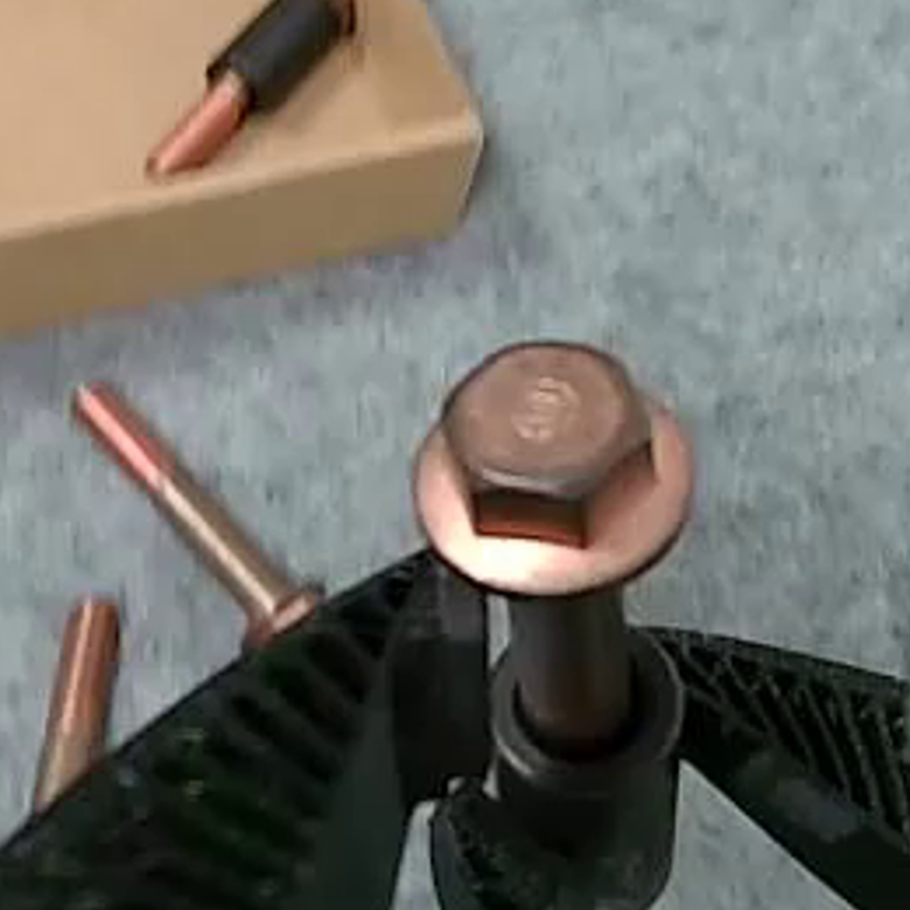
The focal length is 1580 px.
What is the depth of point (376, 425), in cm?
35.3
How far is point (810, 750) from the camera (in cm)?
16.9
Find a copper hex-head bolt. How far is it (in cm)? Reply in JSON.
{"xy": [551, 467], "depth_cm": 11.7}
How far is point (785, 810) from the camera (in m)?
0.165
